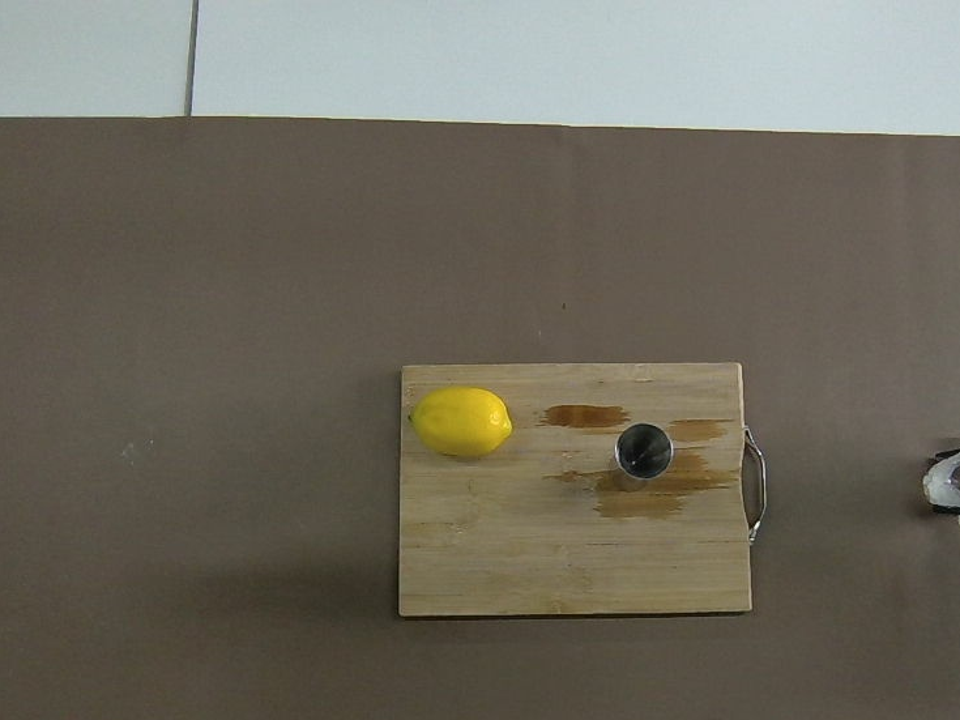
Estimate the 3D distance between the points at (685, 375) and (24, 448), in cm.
65.3
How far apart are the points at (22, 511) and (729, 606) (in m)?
0.685
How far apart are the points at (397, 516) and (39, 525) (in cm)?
34.3
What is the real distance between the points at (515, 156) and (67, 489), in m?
0.554
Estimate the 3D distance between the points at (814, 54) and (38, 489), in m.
0.906
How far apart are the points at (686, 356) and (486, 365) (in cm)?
20.0
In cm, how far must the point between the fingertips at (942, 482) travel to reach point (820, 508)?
11.9
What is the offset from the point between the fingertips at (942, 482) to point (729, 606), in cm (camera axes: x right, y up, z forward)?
-21.2, -11.8, -2.1
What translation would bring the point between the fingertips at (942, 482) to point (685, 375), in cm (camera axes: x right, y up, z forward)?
-25.0, 10.5, 0.8
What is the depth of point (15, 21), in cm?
94.9
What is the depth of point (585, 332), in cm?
89.8
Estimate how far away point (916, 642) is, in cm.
85.9
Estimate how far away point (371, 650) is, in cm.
85.5
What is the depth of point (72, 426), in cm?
88.2
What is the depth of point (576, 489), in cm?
86.1
